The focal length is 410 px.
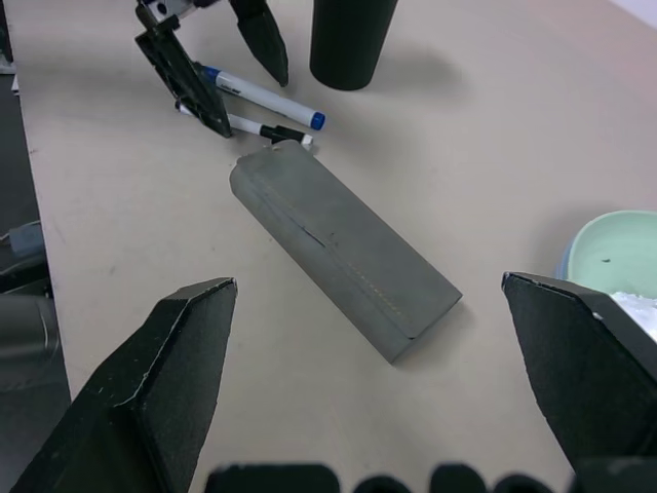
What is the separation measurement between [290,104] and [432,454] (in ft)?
0.833

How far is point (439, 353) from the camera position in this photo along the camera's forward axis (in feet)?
0.748

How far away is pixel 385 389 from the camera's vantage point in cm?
21.1

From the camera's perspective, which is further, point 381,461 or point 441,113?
point 441,113

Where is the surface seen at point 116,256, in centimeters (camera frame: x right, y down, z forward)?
(-12.0, 0.5, 23.3)

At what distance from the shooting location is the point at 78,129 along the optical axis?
0.928ft

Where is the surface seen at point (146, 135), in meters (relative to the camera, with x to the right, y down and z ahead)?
(-0.127, -0.080, 0.287)

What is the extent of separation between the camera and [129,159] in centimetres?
27.4

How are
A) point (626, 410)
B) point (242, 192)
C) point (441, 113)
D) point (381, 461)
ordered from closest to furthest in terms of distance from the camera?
1. point (626, 410)
2. point (381, 461)
3. point (242, 192)
4. point (441, 113)

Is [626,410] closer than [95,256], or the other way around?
[626,410]

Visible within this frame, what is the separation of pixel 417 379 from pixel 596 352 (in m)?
0.158

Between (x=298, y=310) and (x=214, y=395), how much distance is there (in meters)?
0.142

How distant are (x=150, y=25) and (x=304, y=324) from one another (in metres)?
0.195

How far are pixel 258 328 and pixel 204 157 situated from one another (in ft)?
0.437

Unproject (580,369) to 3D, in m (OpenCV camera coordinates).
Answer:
(0.047, 0.022, 0.073)

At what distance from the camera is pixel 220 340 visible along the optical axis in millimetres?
94

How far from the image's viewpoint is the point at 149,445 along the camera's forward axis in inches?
2.40

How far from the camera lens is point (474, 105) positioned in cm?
36.4

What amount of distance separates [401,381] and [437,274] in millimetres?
62

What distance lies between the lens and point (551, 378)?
0.267 ft

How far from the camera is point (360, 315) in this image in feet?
0.717

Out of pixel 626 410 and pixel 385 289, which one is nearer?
pixel 626 410

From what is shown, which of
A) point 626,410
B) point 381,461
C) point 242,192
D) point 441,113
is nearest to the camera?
point 626,410
